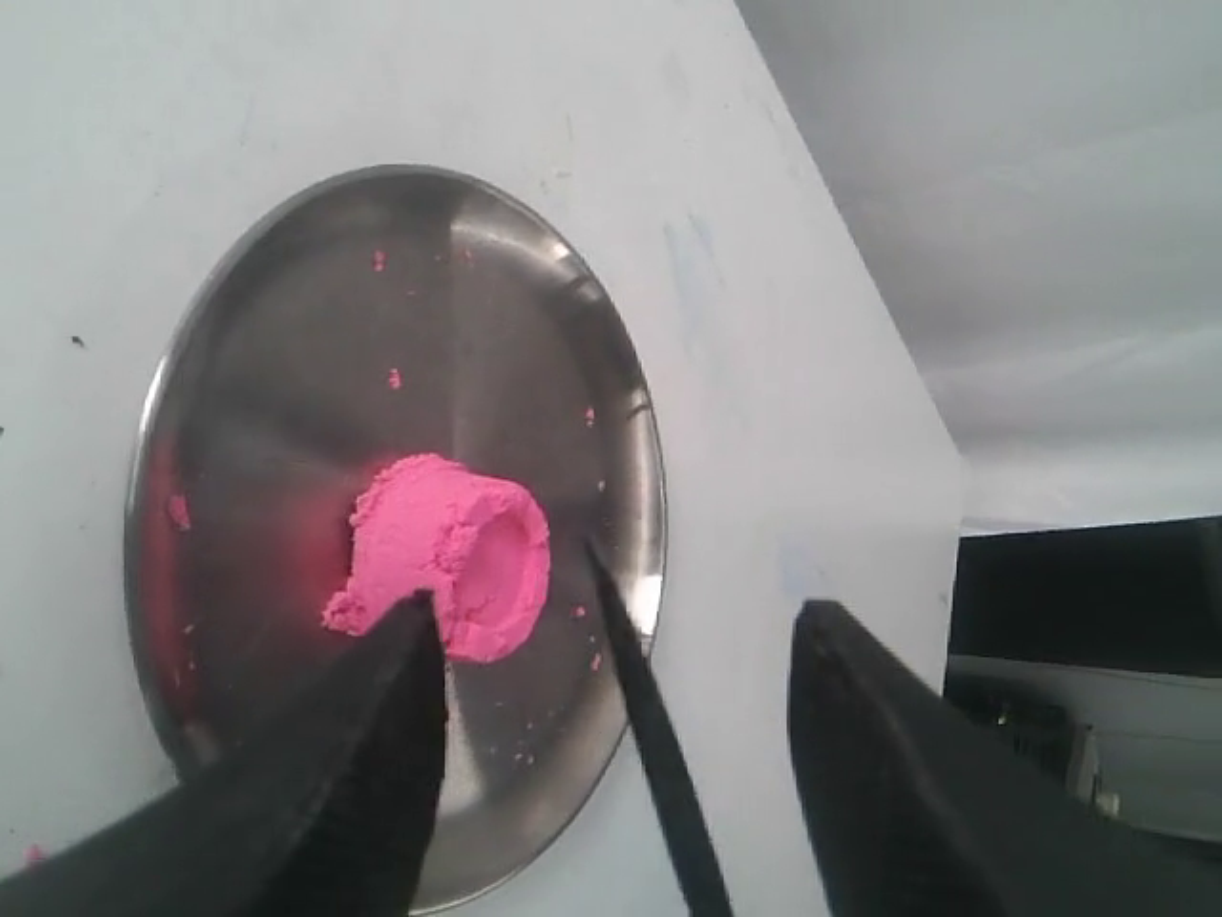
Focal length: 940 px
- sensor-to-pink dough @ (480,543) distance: 31.8 cm
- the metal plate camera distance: 33.7 cm
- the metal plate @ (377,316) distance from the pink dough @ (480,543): 9.0 cm
